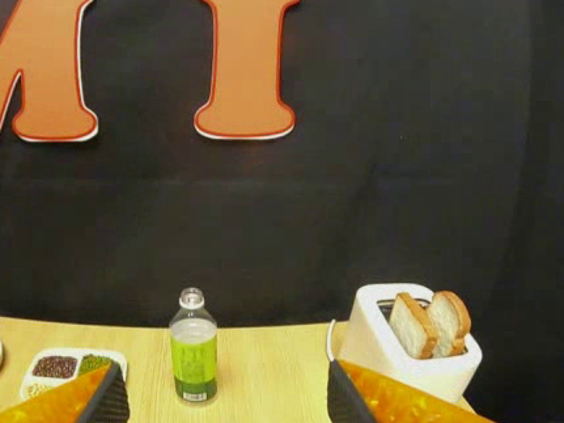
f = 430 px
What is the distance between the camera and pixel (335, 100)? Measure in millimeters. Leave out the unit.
684
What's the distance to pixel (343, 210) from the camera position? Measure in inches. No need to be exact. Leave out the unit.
30
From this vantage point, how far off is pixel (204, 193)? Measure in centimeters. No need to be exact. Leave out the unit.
70
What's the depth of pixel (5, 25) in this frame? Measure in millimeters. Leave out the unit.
509
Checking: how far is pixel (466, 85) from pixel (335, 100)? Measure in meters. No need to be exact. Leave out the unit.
0.27
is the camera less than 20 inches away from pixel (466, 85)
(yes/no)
no
